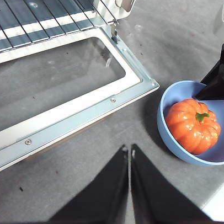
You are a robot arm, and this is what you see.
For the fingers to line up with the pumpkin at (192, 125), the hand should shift 3.4 inches to the right.
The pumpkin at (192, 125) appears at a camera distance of 13.9 inches.
